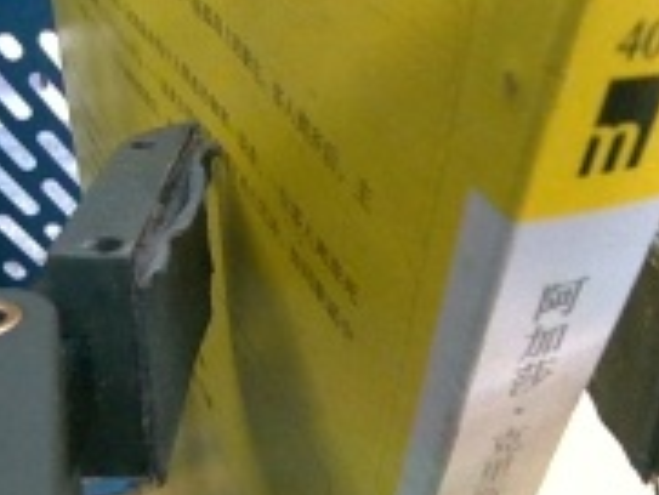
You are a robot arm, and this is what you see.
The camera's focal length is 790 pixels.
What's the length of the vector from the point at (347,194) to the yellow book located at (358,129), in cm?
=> ~0.7 centimeters
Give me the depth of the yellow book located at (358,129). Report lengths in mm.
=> ~68 millimeters
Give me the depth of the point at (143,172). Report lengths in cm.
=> ~9.1 centimeters
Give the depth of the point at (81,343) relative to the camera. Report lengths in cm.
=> ~7.9 centimeters
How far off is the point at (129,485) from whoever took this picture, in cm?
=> ~25.8 centimeters
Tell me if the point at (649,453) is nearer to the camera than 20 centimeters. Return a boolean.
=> True
